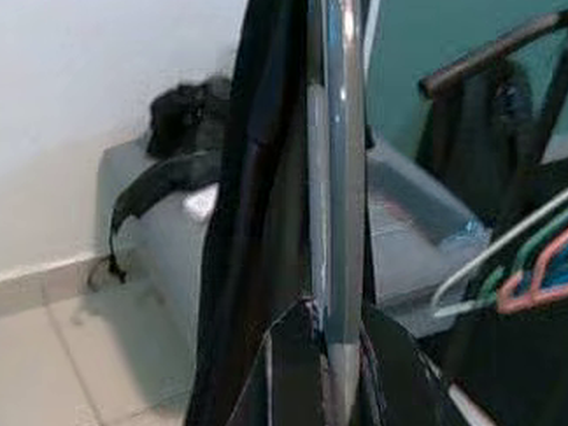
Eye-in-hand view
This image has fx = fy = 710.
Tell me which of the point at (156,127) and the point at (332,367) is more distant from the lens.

the point at (156,127)

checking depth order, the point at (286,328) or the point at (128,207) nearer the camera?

the point at (286,328)

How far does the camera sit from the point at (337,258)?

84 mm

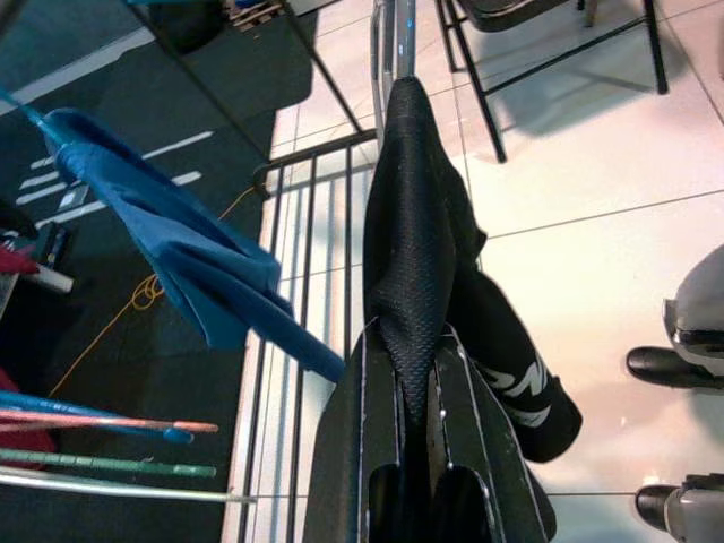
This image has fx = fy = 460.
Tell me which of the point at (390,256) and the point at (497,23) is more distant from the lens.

the point at (497,23)

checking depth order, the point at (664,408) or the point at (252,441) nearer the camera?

the point at (664,408)

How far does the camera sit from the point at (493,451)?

66 mm

